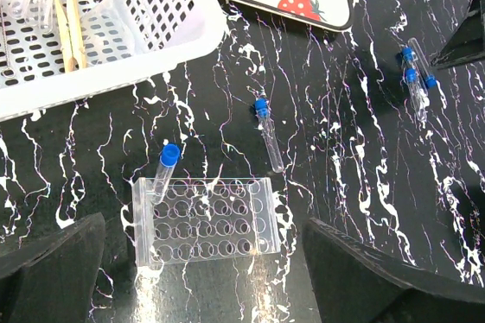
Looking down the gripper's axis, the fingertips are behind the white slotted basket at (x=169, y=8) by 23.7 centimetres.
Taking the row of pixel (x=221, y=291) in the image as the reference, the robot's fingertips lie above it.
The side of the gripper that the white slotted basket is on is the left.
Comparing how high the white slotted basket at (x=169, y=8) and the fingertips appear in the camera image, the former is higher.
